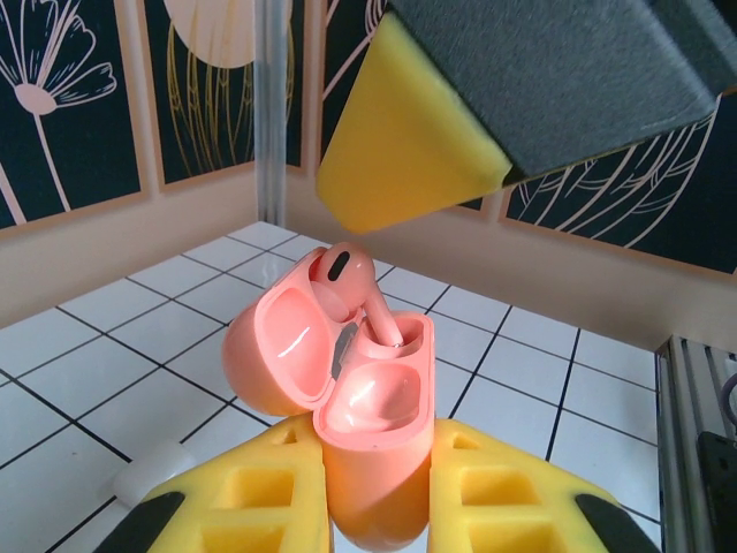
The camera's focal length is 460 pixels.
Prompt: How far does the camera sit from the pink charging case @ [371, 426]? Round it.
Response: Estimated at 3in.

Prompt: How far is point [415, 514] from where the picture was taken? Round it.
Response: It's 3in away.

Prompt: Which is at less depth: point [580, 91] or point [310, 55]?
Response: The nearer one is point [580, 91].

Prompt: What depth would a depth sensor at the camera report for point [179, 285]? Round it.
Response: Its depth is about 26in.

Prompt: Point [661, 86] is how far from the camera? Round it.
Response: About 3in from the camera.

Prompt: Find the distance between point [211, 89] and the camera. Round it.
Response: I'd estimate 28in.

